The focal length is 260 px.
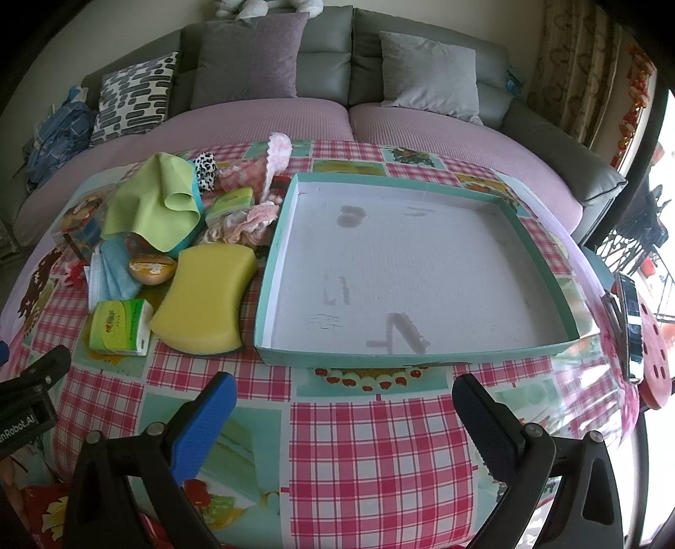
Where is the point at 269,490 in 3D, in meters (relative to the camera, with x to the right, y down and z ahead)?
(-0.045, 0.120, 0.124)

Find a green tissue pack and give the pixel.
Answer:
(120, 327)

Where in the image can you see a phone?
[630,325]

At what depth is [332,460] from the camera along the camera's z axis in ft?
0.463

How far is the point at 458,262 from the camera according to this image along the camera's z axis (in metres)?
0.254

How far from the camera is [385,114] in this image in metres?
0.635

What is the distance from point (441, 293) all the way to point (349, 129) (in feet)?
1.858

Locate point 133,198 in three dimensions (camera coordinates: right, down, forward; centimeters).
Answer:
(-18.8, -9.0, 16.4)

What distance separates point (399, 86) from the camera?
0.663 meters

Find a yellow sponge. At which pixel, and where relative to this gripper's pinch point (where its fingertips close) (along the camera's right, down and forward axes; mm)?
(207,300), offset (-102, -35, 47)

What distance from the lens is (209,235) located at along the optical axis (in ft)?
0.705

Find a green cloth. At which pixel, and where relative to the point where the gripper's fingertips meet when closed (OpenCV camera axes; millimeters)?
[155,202], offset (-162, -119, 42)

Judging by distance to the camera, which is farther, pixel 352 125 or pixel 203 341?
pixel 352 125

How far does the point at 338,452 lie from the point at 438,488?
0.074 m

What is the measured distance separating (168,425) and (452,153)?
2.162ft

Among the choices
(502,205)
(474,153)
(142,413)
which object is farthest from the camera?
(474,153)

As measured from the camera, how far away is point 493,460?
6.4cm

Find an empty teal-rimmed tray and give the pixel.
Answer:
(274, 249)

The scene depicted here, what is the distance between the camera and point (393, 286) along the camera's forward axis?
0.230m

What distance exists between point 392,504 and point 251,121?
75.0 centimetres

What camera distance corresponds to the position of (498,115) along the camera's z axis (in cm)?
80.2

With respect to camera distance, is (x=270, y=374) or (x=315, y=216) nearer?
(x=270, y=374)
